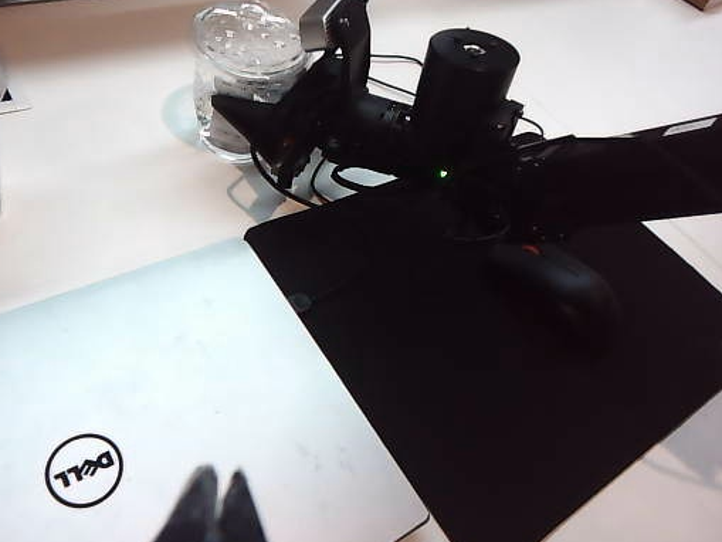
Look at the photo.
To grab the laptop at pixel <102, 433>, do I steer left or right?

Left.

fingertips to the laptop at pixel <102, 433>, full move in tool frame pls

Left 9.6 centimeters, down 19.7 centimeters and forward 20.1 centimeters.

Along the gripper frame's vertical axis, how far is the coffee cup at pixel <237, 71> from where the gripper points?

Down 4.6 centimeters.

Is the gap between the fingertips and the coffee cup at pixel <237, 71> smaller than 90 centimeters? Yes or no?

Yes.

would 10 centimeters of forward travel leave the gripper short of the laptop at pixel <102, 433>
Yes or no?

Yes.

